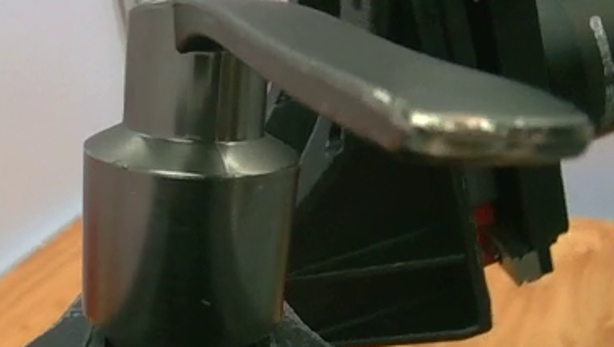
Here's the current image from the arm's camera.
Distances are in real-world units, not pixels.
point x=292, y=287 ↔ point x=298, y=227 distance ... 18 mm
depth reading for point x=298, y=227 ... 177 mm
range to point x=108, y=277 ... 94 mm
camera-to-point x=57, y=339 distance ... 97 mm
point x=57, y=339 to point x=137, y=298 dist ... 16 mm
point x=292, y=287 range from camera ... 184 mm
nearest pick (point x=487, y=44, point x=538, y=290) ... point x=487, y=44
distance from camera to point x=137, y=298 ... 92 mm
